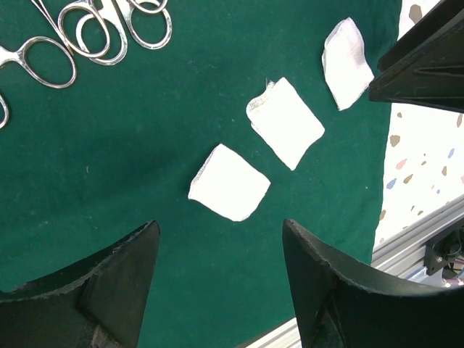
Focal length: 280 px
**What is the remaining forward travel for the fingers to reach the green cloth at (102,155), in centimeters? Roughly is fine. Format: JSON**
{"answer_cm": 5}

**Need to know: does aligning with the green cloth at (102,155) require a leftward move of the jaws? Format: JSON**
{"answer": true}

